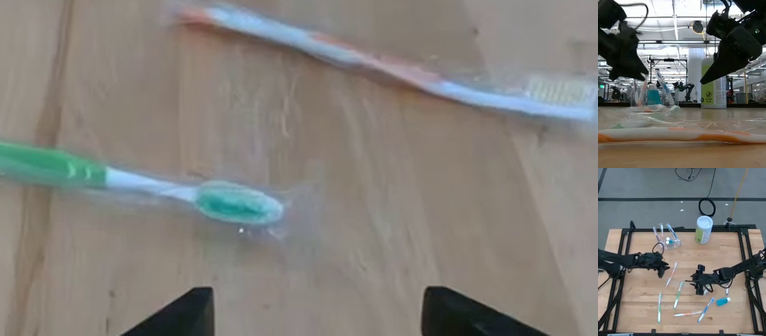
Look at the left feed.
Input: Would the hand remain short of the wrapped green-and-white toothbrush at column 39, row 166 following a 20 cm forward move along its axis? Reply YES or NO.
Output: NO
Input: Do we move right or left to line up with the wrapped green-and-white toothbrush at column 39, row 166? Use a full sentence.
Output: The lateral correction needed for the wrapped green-and-white toothbrush at column 39, row 166 is to the left.
